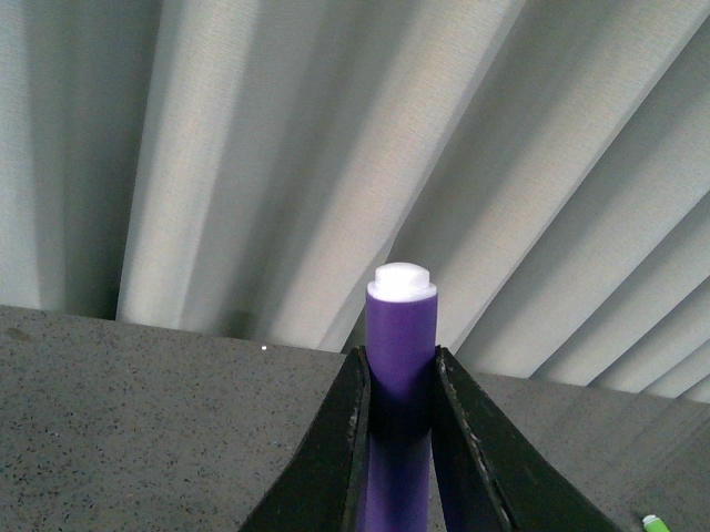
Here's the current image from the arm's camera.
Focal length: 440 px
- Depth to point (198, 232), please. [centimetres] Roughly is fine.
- About 32 cm.
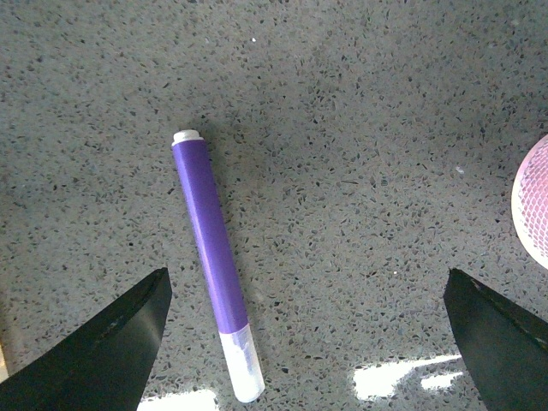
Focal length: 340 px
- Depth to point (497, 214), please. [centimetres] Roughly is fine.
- About 17 cm.
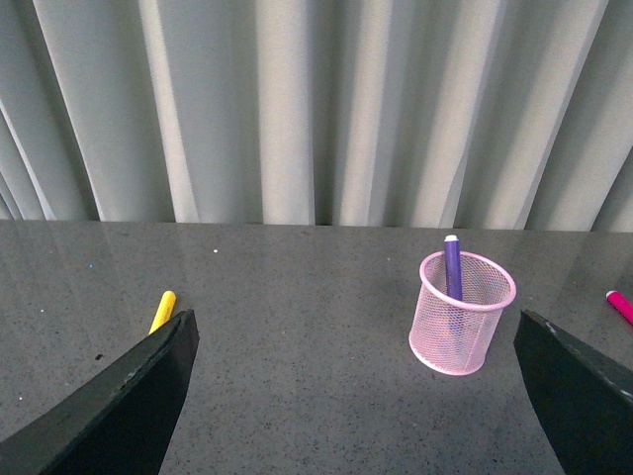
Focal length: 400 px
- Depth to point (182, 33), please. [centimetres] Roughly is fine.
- About 50 cm.
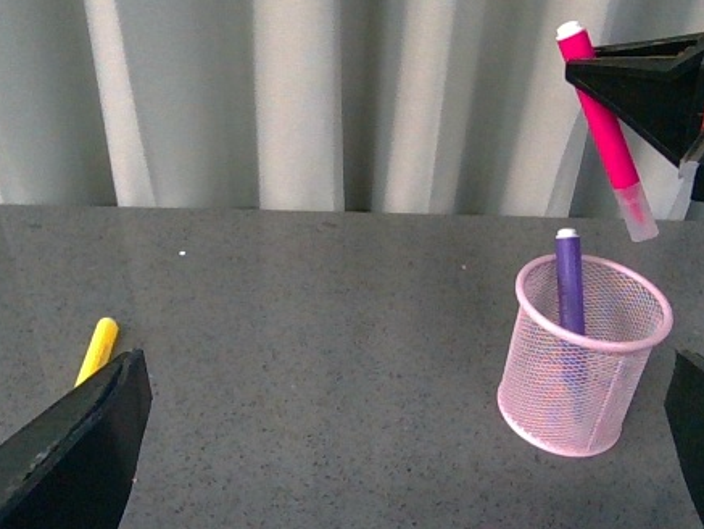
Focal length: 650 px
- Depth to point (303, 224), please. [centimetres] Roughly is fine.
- About 64 cm.
